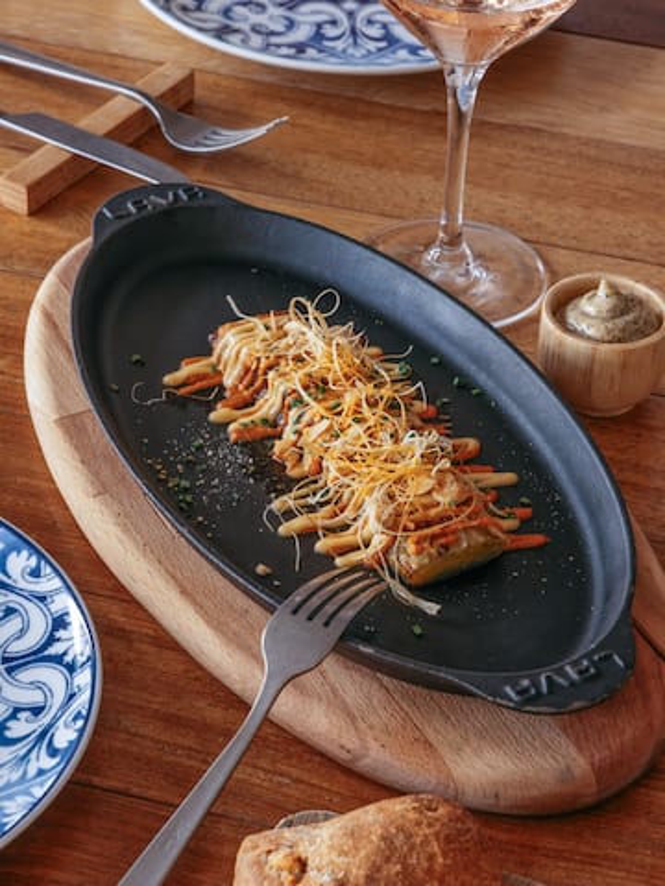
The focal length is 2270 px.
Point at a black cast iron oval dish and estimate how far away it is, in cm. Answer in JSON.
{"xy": [449, 351], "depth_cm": 98.5}
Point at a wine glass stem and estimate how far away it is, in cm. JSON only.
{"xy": [457, 159], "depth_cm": 103.5}
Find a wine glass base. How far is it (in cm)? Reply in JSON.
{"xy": [473, 266], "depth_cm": 108.1}
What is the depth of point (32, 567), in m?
0.867
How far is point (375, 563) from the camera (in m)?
0.880
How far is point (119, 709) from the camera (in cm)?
85.1
